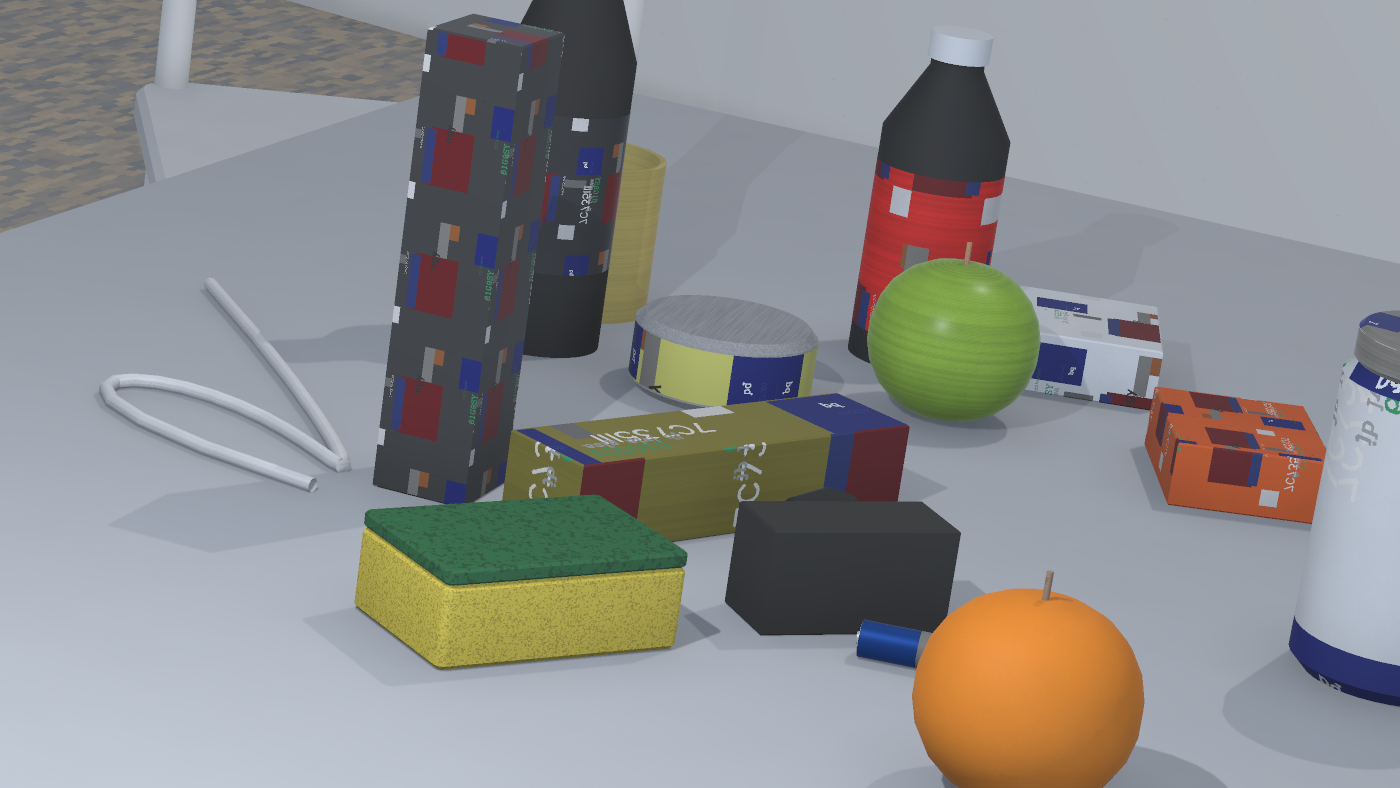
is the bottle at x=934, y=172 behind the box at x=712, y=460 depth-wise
yep
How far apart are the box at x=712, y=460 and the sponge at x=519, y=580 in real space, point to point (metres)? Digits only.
0.19
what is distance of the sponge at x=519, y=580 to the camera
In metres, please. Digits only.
1.37
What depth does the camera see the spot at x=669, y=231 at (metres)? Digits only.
2.04
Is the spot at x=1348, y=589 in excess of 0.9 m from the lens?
yep
